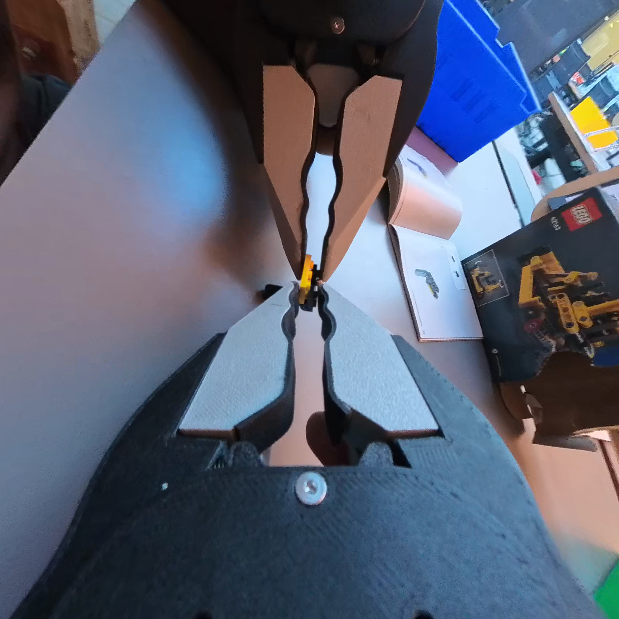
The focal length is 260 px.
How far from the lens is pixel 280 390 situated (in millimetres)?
73

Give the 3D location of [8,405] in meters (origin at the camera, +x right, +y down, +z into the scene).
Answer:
(-0.113, 0.036, 0.097)

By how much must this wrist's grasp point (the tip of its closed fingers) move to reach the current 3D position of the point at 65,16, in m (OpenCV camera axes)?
(-0.616, -0.726, 0.502)

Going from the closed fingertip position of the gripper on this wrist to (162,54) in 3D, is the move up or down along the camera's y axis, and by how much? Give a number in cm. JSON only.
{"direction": "up", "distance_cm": 17.5}

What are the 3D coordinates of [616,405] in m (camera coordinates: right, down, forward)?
(0.220, 0.069, 0.186)

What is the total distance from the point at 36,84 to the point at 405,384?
35.3cm

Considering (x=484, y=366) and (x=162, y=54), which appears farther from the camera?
(x=484, y=366)

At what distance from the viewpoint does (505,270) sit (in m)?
0.258

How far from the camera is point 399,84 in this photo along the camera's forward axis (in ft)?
0.392

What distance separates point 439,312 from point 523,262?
0.296ft

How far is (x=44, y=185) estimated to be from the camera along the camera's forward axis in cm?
12.7

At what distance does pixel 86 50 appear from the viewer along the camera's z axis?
2.542ft

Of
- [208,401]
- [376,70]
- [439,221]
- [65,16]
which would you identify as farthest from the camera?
[65,16]

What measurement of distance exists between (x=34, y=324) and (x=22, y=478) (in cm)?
5.8

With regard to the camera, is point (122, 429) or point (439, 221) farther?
point (439, 221)

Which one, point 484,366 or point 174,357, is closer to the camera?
point 174,357

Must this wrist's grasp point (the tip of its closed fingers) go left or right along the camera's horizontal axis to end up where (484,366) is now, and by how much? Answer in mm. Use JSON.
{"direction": "right", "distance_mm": 175}

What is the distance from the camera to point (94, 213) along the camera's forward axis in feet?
0.439

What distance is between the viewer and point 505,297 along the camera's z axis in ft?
0.840

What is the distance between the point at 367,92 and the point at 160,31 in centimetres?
19.7

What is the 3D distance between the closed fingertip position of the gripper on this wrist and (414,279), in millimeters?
140

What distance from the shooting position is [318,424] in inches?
4.01

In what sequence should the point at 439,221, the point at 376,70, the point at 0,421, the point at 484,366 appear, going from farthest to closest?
the point at 439,221
the point at 484,366
the point at 376,70
the point at 0,421

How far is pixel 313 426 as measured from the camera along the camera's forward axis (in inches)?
4.03

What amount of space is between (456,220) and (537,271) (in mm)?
98

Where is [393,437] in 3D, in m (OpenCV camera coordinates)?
(0.020, 0.031, 0.063)

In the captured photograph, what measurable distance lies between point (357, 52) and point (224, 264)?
0.124 metres
